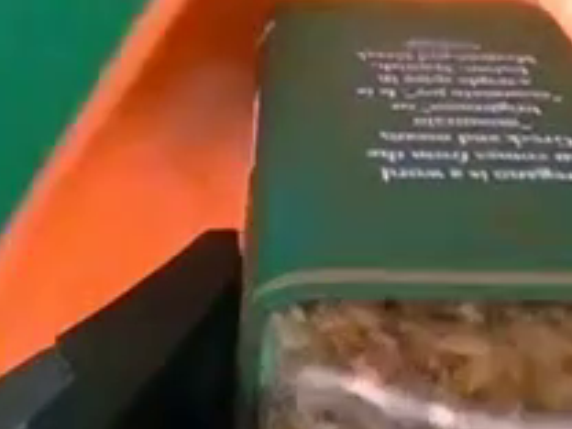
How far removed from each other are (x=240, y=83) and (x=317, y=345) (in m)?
0.102

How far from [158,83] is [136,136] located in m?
0.011

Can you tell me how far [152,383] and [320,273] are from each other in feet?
0.052

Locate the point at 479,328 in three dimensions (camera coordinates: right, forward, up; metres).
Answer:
(0.014, 0.065, -0.008)

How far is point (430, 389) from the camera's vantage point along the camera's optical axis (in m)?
0.063

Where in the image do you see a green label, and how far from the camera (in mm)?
(485, 207), 76 mm

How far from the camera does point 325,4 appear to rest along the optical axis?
5.10 inches

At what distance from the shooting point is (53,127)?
0.167 metres

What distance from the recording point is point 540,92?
0.320 ft

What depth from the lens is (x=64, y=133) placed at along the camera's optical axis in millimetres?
166

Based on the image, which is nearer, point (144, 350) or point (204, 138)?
point (144, 350)

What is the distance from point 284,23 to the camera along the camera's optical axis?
122 mm

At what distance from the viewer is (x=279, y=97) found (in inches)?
3.91

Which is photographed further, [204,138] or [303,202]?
[204,138]

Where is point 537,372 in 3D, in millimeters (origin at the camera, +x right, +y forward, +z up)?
(18, 63, -11)

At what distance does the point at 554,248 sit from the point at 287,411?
0.024 metres

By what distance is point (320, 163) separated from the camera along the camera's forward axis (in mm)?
85
